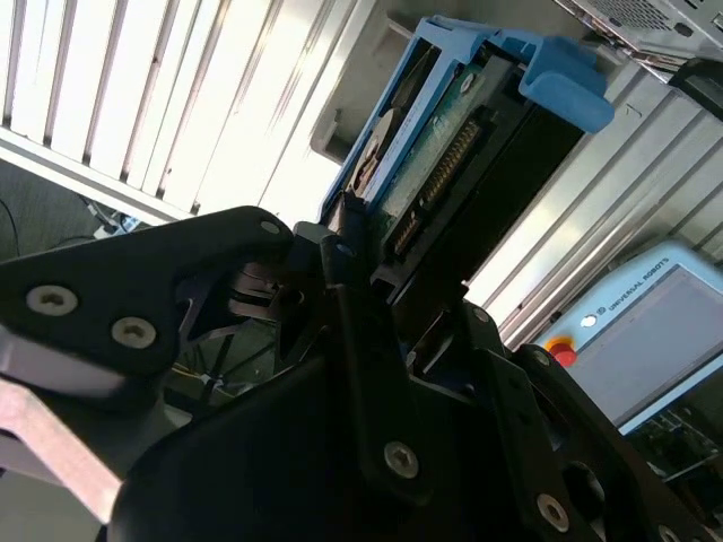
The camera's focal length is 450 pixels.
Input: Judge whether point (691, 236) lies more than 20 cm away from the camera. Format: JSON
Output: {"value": true}
